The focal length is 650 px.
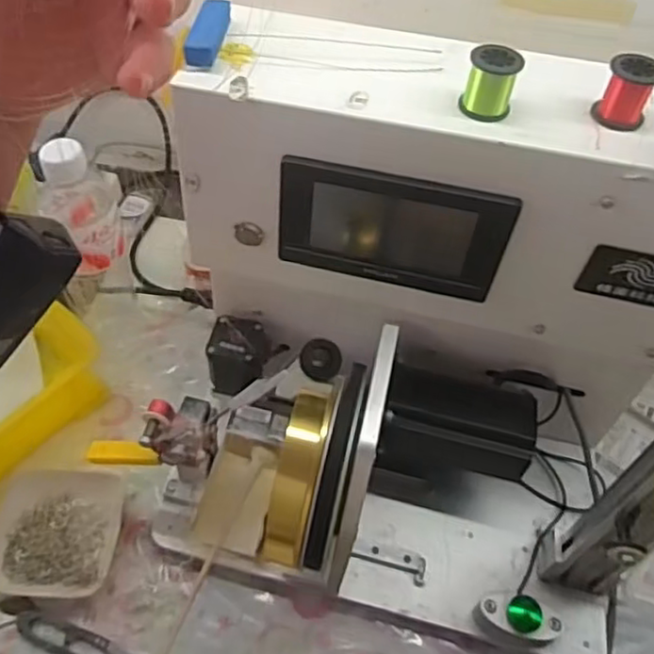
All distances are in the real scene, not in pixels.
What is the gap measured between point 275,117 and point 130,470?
35.4cm

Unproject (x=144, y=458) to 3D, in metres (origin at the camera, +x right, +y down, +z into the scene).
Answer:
(-0.139, 0.096, 0.496)

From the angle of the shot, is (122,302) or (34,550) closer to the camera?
(34,550)

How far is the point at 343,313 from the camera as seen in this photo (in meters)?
0.542

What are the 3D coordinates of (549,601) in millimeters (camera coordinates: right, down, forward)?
(164, 201, 520)

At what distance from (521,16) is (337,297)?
11.92 inches

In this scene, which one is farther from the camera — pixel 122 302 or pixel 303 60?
pixel 122 302

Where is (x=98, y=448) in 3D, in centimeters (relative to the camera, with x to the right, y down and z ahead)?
(-17.1, 8.7, 48.4)

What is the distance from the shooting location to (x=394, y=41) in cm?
38.7

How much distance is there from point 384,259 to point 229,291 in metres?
0.143

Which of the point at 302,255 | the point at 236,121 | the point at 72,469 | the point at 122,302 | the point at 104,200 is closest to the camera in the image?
the point at 236,121

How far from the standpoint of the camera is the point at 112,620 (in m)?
0.511

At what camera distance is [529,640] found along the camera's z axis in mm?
491

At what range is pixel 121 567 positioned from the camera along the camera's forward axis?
1.738 feet

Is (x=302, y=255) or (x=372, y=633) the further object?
(x=372, y=633)

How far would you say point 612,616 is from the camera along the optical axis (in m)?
0.521

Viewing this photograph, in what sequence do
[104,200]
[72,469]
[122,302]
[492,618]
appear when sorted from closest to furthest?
[492,618]
[72,469]
[122,302]
[104,200]

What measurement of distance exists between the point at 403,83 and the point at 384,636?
40.1 cm

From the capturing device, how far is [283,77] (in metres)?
0.351

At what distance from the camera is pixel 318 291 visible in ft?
1.770

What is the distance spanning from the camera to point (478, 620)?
1.666ft

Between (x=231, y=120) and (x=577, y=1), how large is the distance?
1.183 ft

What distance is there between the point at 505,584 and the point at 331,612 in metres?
0.134
